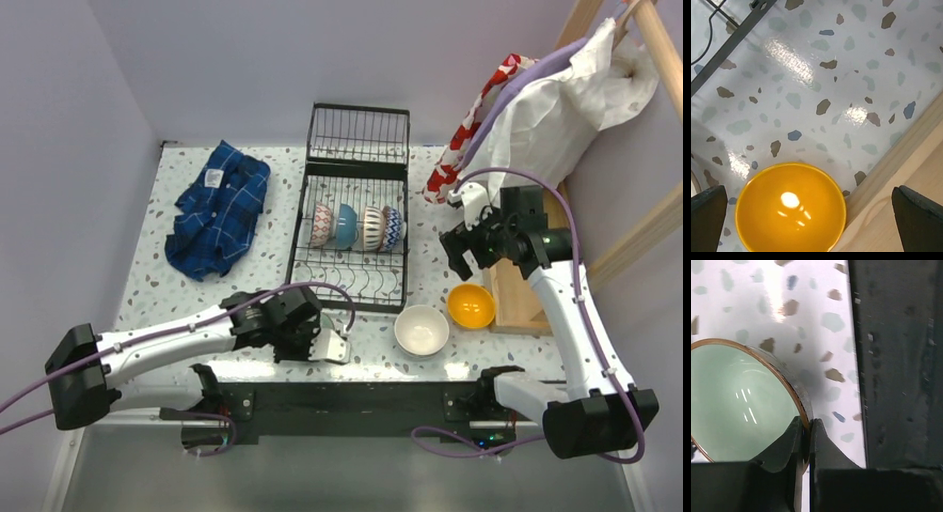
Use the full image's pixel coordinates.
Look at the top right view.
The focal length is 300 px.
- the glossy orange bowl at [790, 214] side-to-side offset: 2.2 centimeters to the left.
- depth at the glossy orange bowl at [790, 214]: 32.9 centimeters.
